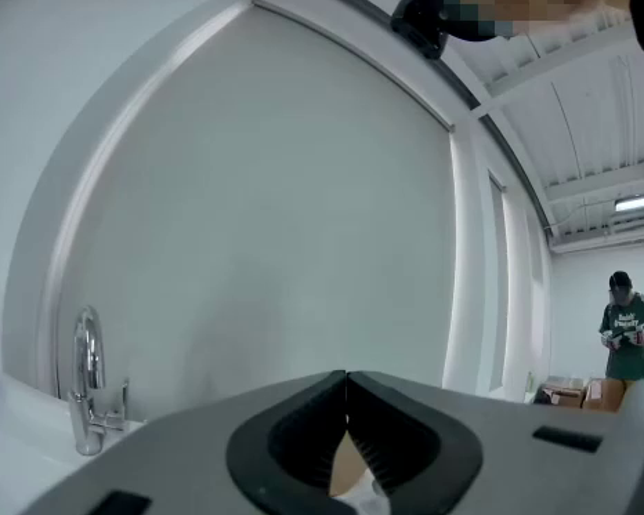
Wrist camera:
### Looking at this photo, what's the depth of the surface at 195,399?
~45.0 centimetres

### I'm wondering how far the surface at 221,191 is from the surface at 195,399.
~58.1 centimetres

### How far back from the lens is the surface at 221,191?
~57.9 centimetres

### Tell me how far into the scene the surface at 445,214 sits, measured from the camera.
~108.6 centimetres

